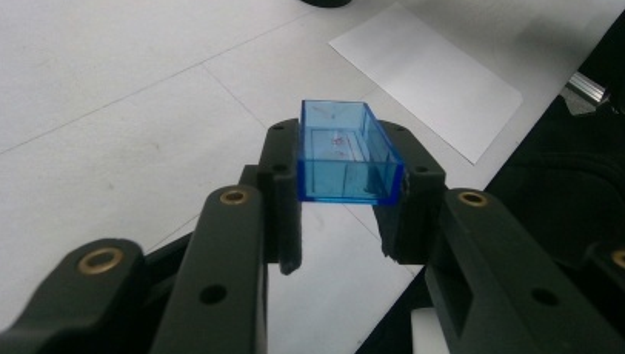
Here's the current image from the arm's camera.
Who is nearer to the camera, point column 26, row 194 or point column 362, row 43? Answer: point column 26, row 194
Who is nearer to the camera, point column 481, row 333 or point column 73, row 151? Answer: point column 481, row 333
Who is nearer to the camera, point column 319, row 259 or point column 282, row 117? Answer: point column 319, row 259
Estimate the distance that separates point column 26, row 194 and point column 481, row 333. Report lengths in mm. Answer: ~206 mm
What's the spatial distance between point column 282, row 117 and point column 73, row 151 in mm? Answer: ~123 mm
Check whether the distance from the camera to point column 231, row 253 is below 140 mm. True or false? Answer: true
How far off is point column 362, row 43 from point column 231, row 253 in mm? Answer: ~260 mm
